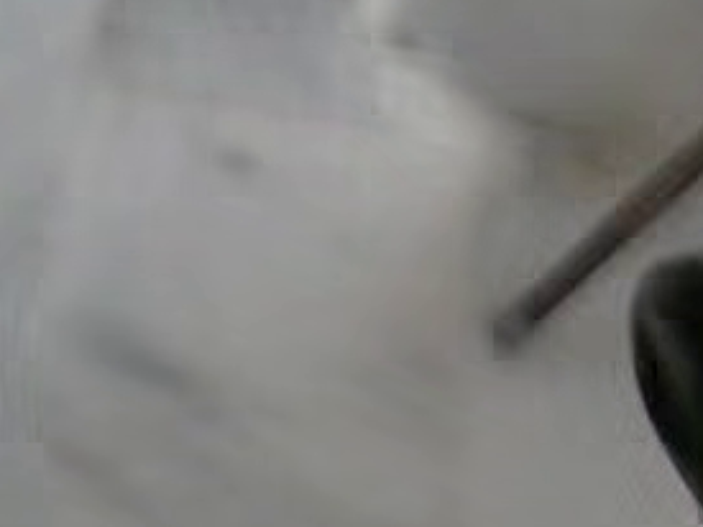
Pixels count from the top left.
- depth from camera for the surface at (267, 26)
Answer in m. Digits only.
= 0.859
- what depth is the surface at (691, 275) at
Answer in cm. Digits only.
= 9.5
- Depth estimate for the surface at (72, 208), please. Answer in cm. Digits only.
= 79.7
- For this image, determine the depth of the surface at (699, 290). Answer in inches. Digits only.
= 3.6
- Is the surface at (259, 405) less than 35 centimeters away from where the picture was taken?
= Nope
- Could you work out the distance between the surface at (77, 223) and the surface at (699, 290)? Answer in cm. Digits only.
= 74.2
